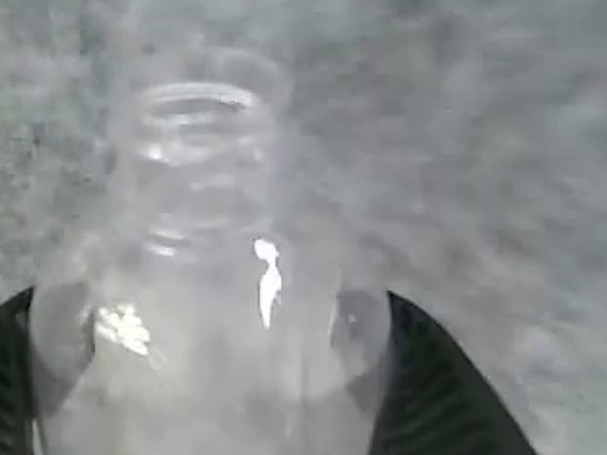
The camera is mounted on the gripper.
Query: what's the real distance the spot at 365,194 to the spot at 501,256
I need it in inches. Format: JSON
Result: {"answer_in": 1.1}
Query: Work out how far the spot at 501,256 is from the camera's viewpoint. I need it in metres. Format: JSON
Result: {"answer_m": 0.156}
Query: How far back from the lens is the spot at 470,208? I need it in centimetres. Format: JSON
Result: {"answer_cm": 15.1}
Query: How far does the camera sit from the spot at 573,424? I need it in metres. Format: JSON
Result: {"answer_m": 0.176}
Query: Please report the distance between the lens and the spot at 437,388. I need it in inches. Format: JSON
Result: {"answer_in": 4.4}
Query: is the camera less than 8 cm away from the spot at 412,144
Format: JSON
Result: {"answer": false}
